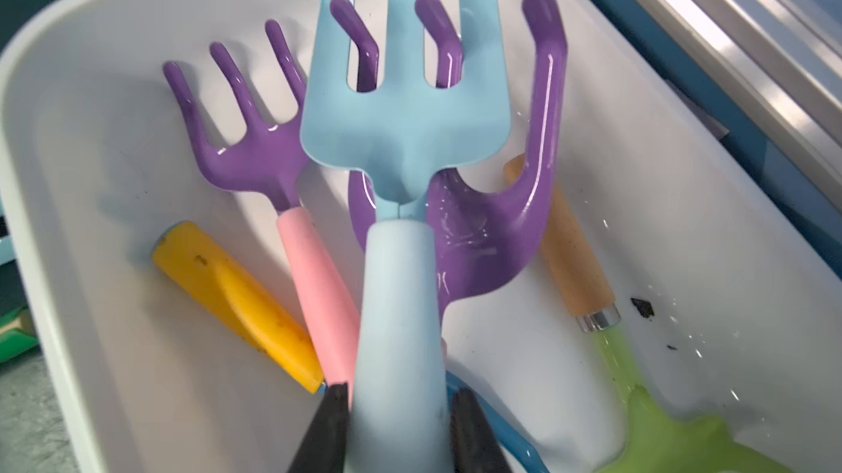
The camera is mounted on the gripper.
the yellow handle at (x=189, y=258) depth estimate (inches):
7.2
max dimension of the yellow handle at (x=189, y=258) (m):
0.093
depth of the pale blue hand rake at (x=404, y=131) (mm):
129
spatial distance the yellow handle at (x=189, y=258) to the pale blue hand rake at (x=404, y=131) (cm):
11.9
